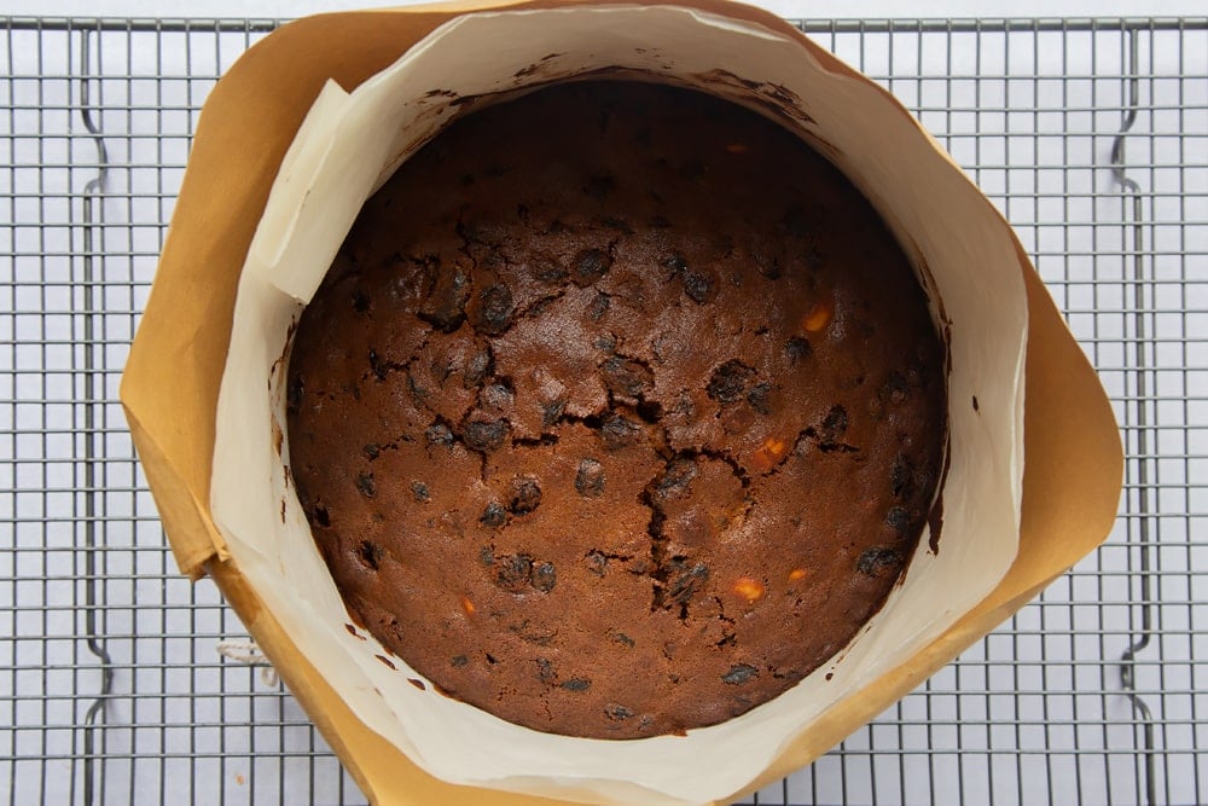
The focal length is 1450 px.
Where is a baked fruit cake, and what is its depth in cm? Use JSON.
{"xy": [616, 410], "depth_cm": 43.6}
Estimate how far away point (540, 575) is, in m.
0.437
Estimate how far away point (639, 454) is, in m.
0.438
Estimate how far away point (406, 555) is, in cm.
43.5
